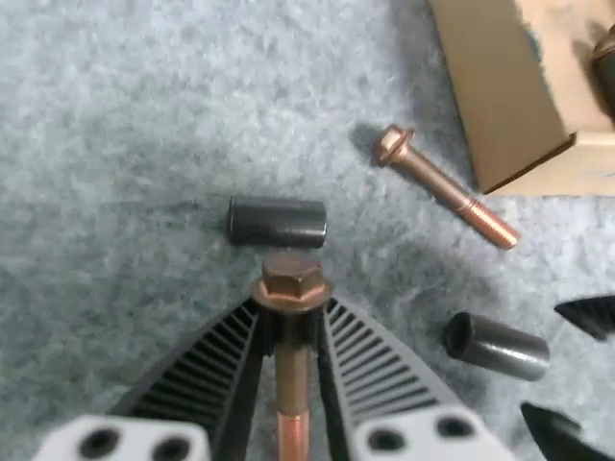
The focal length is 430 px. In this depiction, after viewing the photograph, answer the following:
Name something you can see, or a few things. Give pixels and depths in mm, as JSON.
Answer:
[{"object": "copper hex-head bolt", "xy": [292, 279], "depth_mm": 104}, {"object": "short dark cylindrical sleeve", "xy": [278, 220], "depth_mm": 153}]

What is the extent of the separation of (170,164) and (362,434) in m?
0.125

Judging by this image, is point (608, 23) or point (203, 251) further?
point (608, 23)

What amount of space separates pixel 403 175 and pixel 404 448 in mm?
135

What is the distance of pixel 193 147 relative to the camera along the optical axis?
0.169 metres

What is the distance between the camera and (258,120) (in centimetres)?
18.0

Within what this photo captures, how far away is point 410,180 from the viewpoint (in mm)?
189

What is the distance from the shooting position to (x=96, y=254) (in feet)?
0.483

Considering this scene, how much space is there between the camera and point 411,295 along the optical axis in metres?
0.171

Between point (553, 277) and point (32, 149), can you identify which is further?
point (553, 277)

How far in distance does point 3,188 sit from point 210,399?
11.4 centimetres

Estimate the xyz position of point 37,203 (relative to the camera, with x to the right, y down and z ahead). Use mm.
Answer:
(-92, -9, 148)

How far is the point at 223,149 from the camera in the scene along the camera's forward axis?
17.2 centimetres

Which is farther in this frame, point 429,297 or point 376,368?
point 429,297

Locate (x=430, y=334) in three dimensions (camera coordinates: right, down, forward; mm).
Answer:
(48, 40, 168)

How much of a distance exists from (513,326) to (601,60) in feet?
0.524

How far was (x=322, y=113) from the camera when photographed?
19.0cm

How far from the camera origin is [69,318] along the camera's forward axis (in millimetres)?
139
